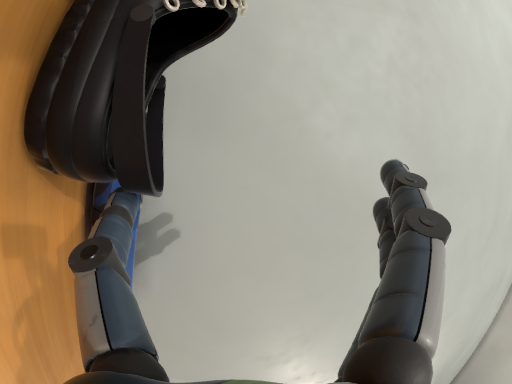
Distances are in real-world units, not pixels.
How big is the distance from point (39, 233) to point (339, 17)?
428 millimetres

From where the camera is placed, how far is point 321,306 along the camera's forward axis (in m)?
0.380

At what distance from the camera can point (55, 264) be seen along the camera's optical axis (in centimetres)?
14.1

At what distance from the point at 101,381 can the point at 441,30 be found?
2.091 feet

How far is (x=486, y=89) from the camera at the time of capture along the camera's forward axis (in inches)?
15.52

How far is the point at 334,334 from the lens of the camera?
407 millimetres

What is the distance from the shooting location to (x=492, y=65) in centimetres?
39.1

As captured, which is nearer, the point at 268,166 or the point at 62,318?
the point at 62,318

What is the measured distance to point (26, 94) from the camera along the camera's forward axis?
0.079 m

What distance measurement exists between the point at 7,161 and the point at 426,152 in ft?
1.726

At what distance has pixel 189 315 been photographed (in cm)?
33.0

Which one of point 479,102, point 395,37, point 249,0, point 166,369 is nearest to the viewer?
point 249,0

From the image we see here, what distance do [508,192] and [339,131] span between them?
0.743m

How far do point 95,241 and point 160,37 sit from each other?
0.175 meters

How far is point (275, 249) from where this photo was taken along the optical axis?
33.7 cm

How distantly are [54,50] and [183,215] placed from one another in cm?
24.1

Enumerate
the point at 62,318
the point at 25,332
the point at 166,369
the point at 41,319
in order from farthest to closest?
the point at 166,369, the point at 62,318, the point at 41,319, the point at 25,332

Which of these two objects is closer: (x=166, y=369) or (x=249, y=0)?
(x=249, y=0)

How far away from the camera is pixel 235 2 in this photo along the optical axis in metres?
0.121

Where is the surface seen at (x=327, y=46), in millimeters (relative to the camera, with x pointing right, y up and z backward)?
(100, 204, -294)

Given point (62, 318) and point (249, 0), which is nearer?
point (62, 318)

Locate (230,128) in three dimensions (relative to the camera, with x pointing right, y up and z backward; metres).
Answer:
(-0.031, 0.077, -0.291)

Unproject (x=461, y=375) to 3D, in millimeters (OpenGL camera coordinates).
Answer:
(1194, -1067, -776)
